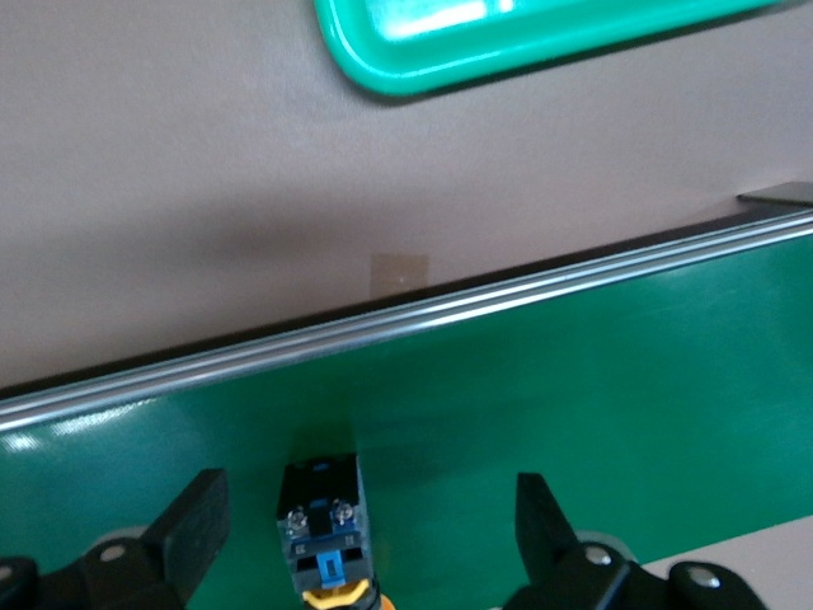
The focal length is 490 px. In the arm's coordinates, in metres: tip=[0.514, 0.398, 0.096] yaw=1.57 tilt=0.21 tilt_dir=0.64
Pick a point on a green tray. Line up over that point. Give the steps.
Green tray: pixel (402, 47)
Going straight down, the gripper lands at: (371, 435)
Gap right in the picture ≈ 0.021 m
Gap up in the picture ≈ 0.152 m
Picture right, in the arm's axes = (cos(yaw), sin(yaw)) = (cos(1.57), sin(1.57)) = (0.001, 1.000)
Picture up, in the arm's axes = (-sin(yaw), cos(yaw)) = (-1.000, 0.001)
Move = gap right × picture right + gap up × picture up = 0.021 × (0.001, 1.000) + 0.152 × (-1.000, 0.001) = (-0.152, 0.021) m
New position = tip + move = (0.514, 0.398) + (-0.152, 0.021) = (0.362, 0.419) m
Distance to move = √((-0.152)² + 0.021²) = 0.153 m
Lined up to begin with (within 0.02 m)? 0.153 ≥ 0.02, so no
